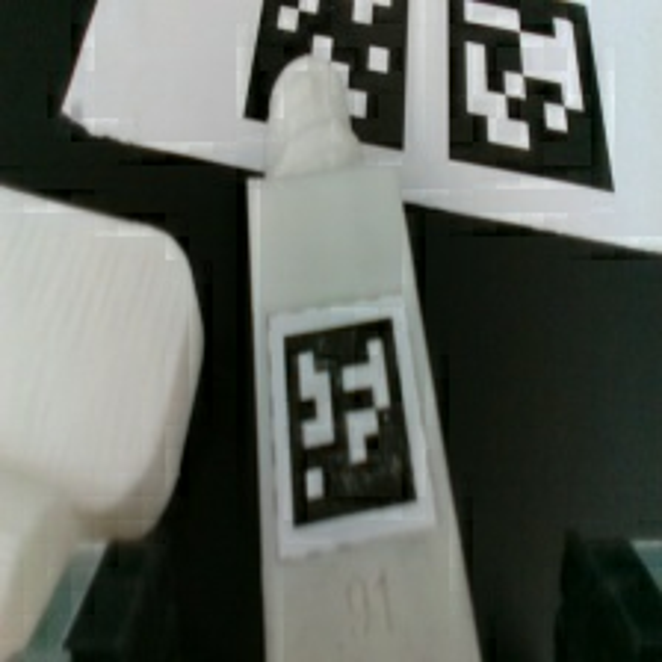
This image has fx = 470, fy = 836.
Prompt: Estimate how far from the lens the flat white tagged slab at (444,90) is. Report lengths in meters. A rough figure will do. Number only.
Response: 0.15

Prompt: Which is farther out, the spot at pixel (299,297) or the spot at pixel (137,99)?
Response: spot at pixel (137,99)

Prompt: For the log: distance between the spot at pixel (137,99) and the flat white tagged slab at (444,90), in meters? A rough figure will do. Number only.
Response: 0.09

